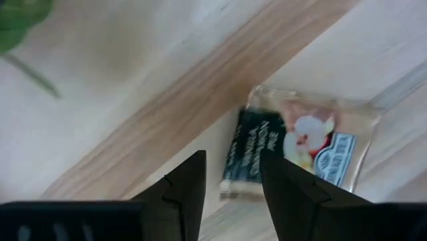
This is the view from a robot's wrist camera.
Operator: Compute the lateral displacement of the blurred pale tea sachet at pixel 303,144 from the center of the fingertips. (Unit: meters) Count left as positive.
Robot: -0.038
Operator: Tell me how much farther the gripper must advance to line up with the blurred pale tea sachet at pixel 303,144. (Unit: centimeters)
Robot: 1.0
